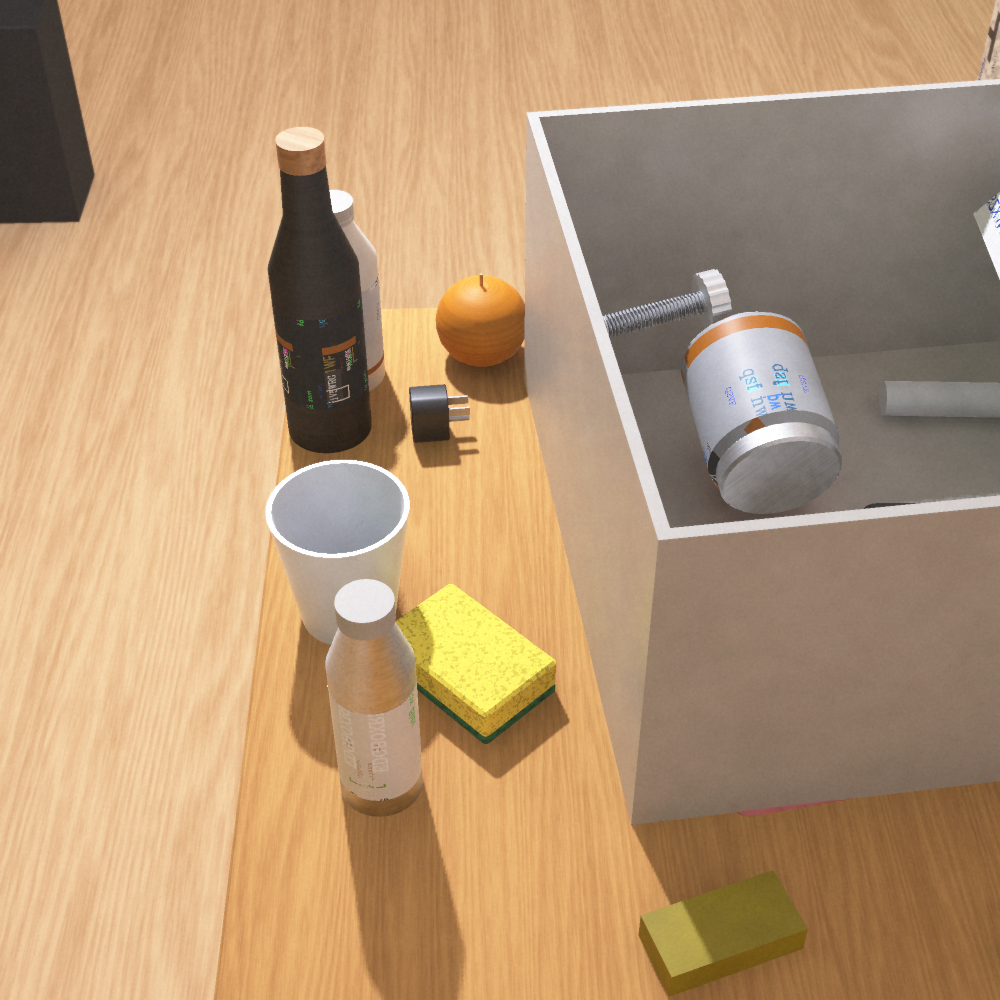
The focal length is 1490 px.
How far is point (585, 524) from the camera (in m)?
0.885
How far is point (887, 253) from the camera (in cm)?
107.3
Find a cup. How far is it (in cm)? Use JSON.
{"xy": [337, 525], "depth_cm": 93.6}
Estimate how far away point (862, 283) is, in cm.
108.8
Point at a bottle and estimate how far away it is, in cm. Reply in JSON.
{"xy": [317, 305], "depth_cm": 96.9}
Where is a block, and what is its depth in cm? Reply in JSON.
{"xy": [721, 932], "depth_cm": 75.4}
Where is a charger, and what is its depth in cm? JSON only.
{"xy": [434, 412], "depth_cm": 103.9}
